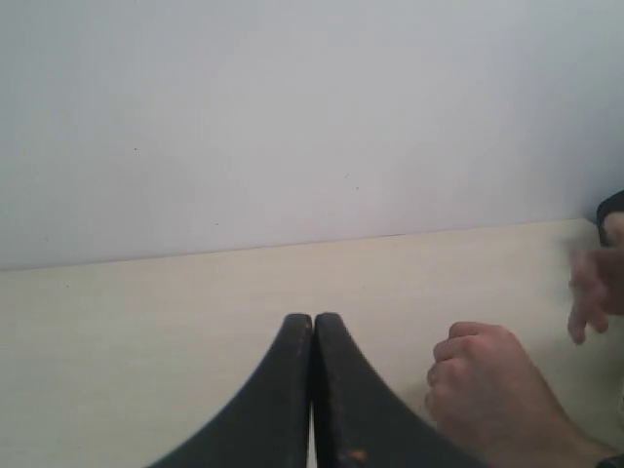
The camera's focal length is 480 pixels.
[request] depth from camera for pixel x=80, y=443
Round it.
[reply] Around 0.39 meters.
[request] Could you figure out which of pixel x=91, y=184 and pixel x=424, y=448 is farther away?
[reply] Pixel x=91, y=184, I'd say.
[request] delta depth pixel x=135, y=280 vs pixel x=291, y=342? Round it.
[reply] Estimated 0.54 meters.
